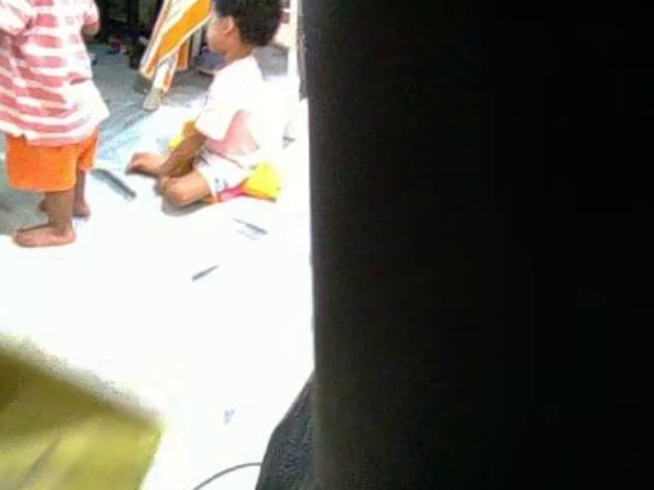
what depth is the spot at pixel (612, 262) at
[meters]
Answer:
0.059 m
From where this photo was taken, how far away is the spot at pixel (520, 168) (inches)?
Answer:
2.4 in
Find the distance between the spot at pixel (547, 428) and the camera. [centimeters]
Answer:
6.3 cm
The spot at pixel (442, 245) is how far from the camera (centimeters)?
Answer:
6.3 cm
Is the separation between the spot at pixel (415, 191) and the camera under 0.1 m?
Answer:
yep
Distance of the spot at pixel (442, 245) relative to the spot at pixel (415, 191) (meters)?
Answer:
0.006 m
